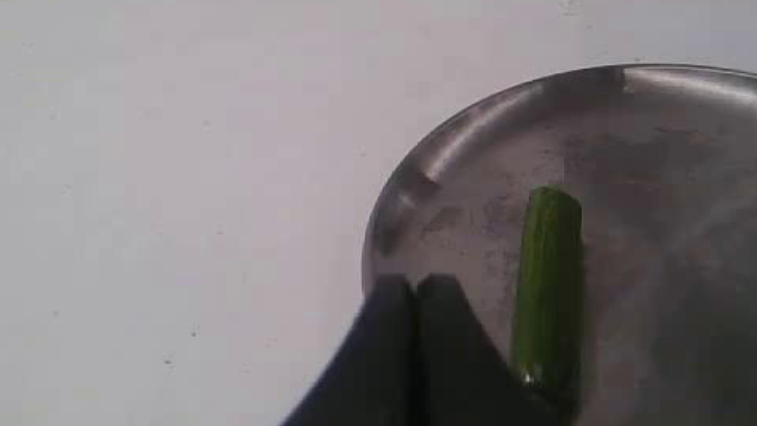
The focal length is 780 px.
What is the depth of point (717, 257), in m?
0.314
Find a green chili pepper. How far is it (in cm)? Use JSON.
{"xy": [549, 286], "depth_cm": 29.0}
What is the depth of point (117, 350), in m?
0.313
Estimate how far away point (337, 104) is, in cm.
44.9
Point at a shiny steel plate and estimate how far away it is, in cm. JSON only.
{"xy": [724, 176], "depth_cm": 35.0}
